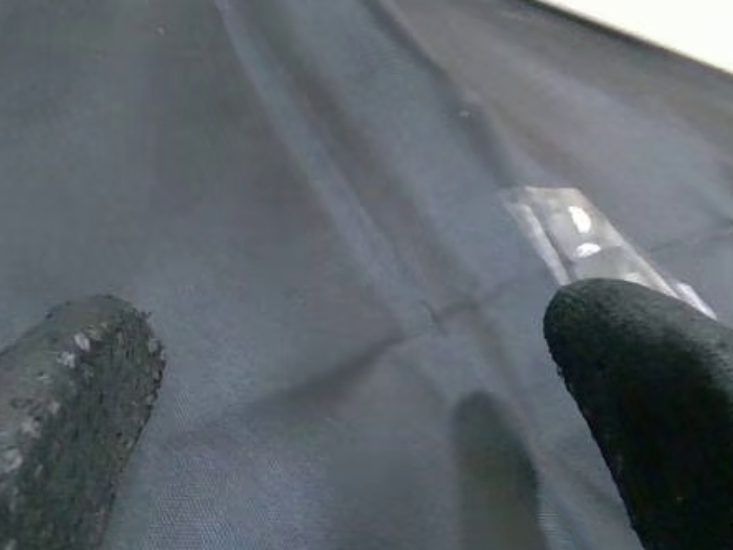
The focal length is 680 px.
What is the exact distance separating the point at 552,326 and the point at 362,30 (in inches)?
4.40

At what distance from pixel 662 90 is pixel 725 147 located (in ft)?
0.117

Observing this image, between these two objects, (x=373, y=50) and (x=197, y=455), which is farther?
(x=373, y=50)

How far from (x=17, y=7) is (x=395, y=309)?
0.092m

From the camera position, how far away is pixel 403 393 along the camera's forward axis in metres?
0.120

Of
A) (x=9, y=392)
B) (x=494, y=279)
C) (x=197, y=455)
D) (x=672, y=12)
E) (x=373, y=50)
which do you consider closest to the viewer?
(x=9, y=392)

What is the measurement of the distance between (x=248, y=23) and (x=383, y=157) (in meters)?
0.048

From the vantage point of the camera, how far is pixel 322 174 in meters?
0.145

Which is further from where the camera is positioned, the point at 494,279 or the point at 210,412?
the point at 494,279

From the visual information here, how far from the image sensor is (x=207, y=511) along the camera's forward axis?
94 millimetres

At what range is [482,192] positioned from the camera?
0.164 metres

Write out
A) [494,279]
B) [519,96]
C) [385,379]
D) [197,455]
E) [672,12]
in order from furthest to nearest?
[672,12], [519,96], [494,279], [385,379], [197,455]

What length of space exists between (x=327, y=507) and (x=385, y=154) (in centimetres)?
8.4

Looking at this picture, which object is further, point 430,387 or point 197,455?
point 430,387

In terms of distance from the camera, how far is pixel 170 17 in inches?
5.84

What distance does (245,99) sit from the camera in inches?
5.80

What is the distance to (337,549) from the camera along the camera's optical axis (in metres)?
0.098

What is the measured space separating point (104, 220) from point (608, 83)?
8.74 inches

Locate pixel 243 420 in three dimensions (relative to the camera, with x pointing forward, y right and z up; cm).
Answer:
(10.3, -1.9, -2.2)

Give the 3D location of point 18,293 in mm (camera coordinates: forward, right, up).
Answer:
(98, -53, -3)

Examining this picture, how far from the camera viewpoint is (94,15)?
0.134 meters

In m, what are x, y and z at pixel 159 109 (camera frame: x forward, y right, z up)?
(0.133, -0.042, 0.034)

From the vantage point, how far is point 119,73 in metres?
0.132
